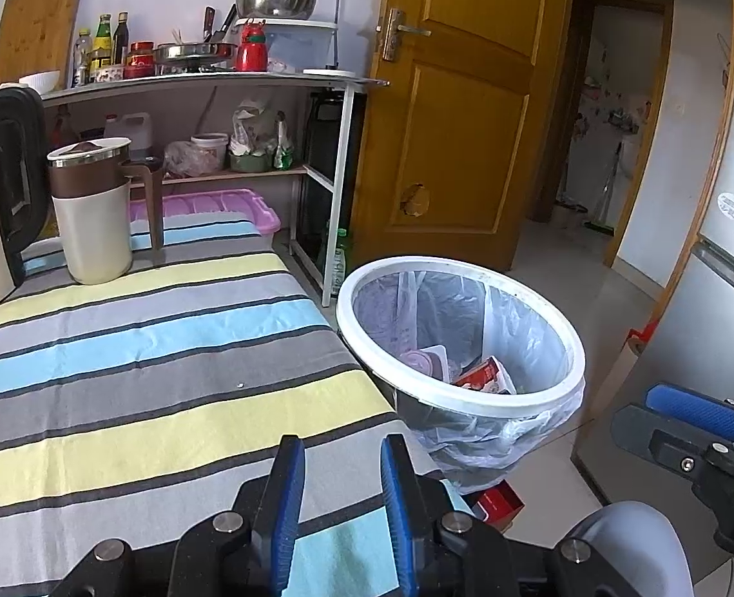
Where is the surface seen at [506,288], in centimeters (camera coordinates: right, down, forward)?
(16.5, -1.4, 44.8)

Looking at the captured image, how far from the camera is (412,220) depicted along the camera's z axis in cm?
142.0

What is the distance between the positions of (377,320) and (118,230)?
11.50 inches

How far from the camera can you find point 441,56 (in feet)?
3.665

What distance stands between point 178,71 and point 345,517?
110.7 centimetres

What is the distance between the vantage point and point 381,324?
44.6cm

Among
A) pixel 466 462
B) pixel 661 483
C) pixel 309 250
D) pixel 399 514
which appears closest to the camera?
pixel 399 514

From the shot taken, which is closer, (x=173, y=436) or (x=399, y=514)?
(x=399, y=514)

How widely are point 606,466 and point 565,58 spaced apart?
2.751m

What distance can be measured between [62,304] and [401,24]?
46.47 inches

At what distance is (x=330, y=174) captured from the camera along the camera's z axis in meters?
1.229

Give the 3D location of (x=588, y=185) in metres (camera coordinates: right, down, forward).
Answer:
(1.969, -1.052, 3.042)

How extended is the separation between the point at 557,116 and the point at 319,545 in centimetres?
311.3

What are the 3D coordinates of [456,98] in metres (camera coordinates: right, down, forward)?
(0.313, -0.697, 1.225)

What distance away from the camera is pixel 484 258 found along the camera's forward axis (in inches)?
65.32

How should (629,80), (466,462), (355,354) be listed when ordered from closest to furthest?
(466,462) → (355,354) → (629,80)

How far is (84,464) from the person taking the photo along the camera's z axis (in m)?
0.169

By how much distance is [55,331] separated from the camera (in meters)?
0.261

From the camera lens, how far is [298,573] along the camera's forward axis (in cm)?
14.7

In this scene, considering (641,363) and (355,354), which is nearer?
(355,354)

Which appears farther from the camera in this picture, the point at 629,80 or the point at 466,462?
the point at 629,80

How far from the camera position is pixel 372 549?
16.5 centimetres

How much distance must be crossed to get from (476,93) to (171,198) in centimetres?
108.8
